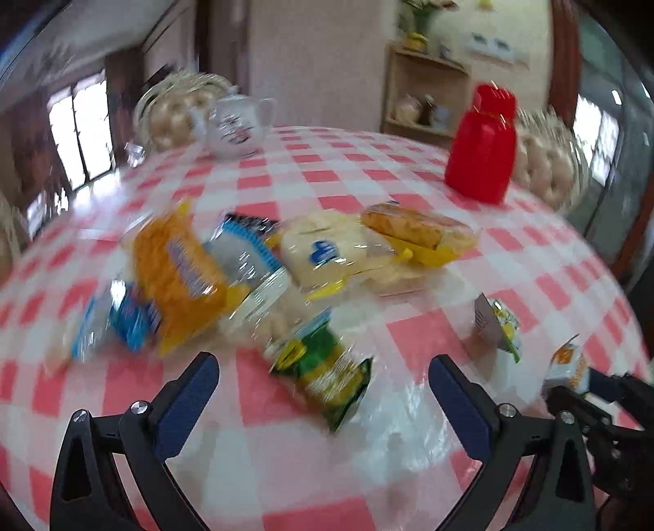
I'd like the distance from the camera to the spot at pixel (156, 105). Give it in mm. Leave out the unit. 728
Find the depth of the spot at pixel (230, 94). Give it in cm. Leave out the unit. 39.2
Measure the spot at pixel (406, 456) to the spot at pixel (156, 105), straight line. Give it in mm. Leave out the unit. 1338
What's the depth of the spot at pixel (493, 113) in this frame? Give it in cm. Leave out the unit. 28.6
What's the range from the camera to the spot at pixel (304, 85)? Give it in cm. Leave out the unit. 101.8
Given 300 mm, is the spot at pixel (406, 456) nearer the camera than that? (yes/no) yes
